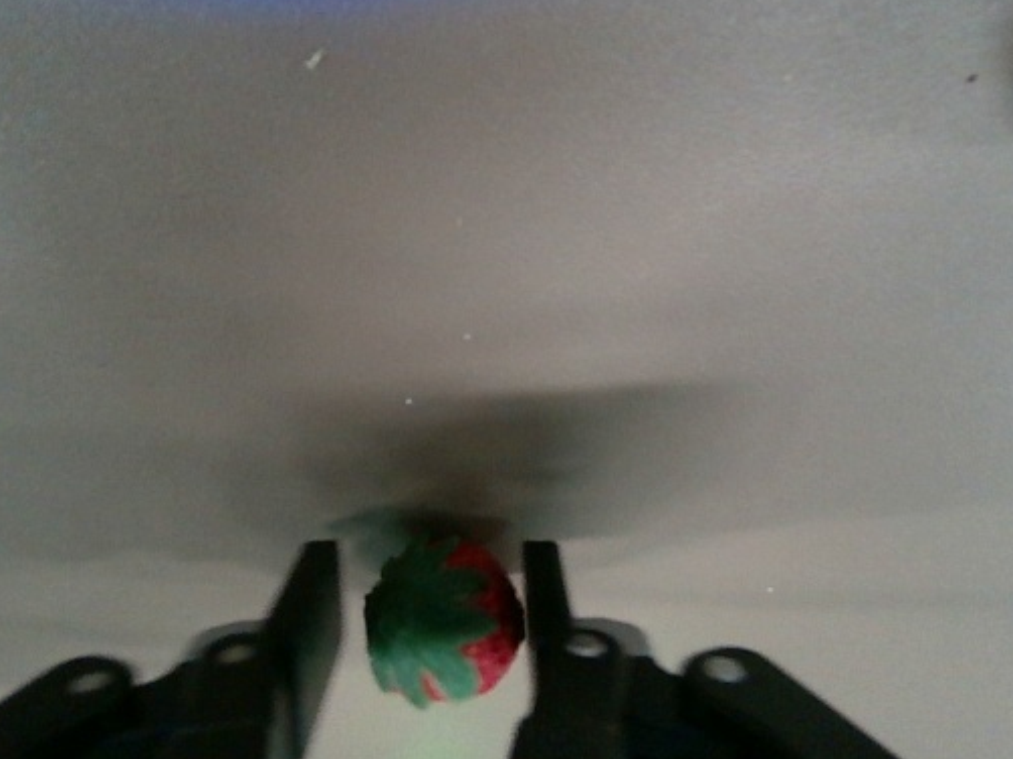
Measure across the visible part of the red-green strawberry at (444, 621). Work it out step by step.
Physical size ≈ 2.8 cm
Opposite edges: (435, 543), (453, 700)
Apparent size = √((453 - 435)² + (700 - 543)²) = 158 px
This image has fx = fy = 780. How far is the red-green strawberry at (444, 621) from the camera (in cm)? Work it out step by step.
Distance from the camera = focal length · physical size / apparent size = 780 · 2.8 / 158 = 13.8 cm
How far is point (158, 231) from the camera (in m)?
0.112
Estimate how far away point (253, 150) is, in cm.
10.4
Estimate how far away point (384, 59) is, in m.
0.096
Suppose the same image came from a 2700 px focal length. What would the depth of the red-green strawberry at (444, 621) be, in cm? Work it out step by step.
Distance from the camera = focal length · physical size / apparent size = 2700 · 2.8 / 158 = 47.8 cm
